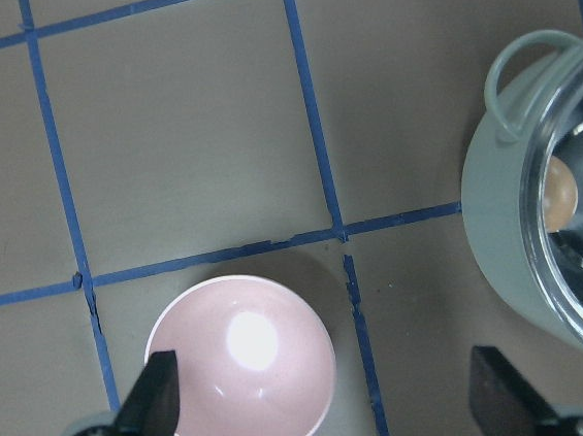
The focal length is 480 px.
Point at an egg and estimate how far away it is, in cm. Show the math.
Position in the image: (559, 201)
Edges: (560, 159), (560, 230)
Size in the image = 230 - 159 = 71 px
Real size ≈ 5.8 cm
Depth = focal length × real size / size in the image = 480 × 5.8 / 71 = 39.2 cm
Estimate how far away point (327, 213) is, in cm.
44.3
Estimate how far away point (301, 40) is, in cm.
43.9
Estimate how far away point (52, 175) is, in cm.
45.3
